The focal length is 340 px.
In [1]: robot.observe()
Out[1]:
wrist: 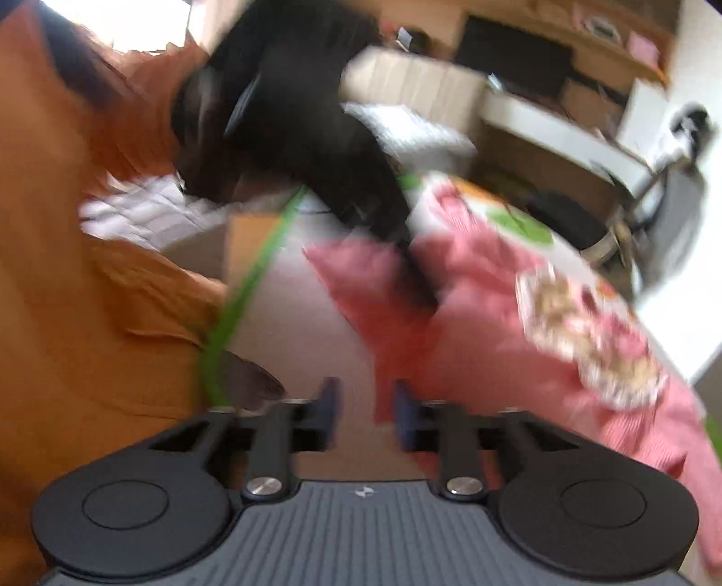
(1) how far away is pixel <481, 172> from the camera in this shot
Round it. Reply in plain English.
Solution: Around 178 centimetres.
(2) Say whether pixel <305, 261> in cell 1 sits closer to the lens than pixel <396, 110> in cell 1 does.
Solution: yes
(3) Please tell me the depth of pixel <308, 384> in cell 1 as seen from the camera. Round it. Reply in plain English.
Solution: It's 24 centimetres away.
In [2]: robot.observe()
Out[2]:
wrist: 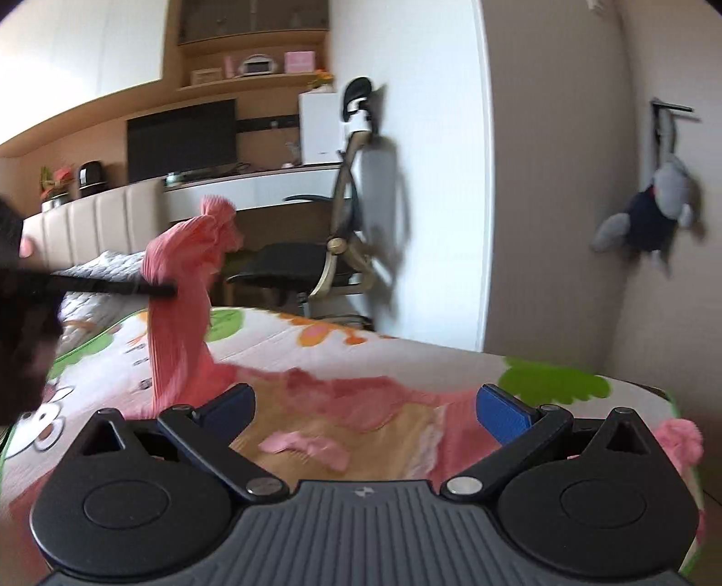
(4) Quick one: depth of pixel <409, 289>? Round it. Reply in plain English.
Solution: Roughly 108 centimetres.
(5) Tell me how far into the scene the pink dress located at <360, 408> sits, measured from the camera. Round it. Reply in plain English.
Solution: Looks like 31 centimetres.
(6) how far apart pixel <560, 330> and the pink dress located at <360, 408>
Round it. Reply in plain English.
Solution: Estimated: 69 centimetres.
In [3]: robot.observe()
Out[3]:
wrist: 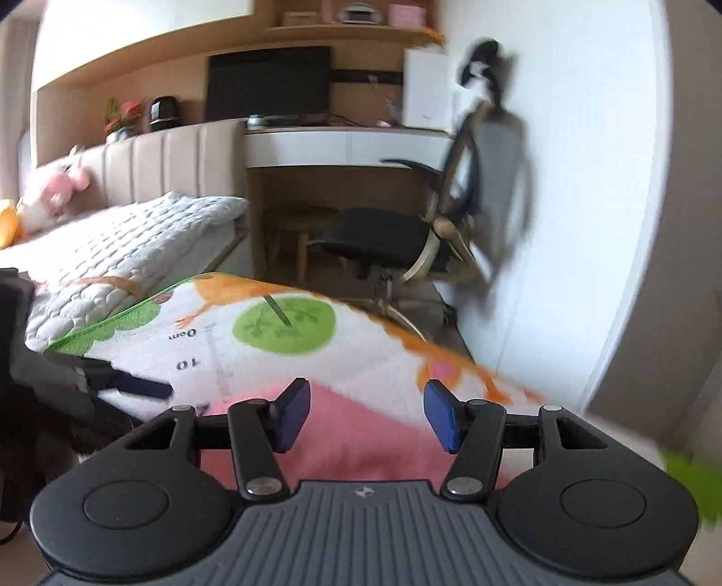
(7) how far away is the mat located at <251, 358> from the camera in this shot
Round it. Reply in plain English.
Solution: 35 centimetres, roughly.
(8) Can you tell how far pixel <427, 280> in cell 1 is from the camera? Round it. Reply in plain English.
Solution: Pixel <427, 280> in cell 1 sits about 17 centimetres away.
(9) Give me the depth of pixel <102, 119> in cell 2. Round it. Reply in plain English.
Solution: Roughly 141 centimetres from the viewpoint.
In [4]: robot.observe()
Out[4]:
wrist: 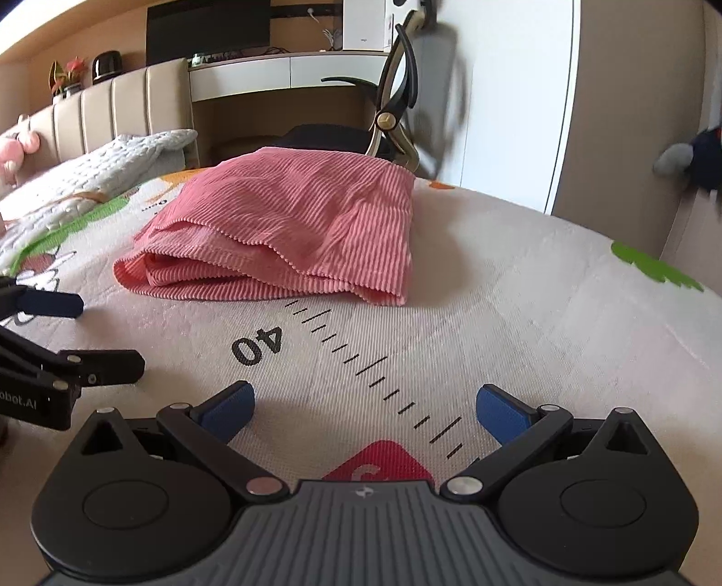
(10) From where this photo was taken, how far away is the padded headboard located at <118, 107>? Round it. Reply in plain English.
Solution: About 103 centimetres from the camera.
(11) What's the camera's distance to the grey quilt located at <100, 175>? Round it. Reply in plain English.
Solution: Estimated at 62 centimetres.
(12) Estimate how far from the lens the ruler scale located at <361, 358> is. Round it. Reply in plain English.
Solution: Somewhere near 17 centimetres.
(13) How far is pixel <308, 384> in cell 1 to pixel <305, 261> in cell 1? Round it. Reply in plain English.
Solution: Looks like 16 centimetres.
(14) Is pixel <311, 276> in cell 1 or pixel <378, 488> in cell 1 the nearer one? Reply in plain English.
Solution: Pixel <378, 488> in cell 1, I think.
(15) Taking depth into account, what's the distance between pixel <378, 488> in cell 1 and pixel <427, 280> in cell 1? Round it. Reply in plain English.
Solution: 12 centimetres or so.
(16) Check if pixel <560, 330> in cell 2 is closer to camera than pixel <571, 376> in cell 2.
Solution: no
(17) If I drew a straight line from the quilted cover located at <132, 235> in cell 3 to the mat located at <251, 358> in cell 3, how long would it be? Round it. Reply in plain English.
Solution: Estimated: 75 centimetres.
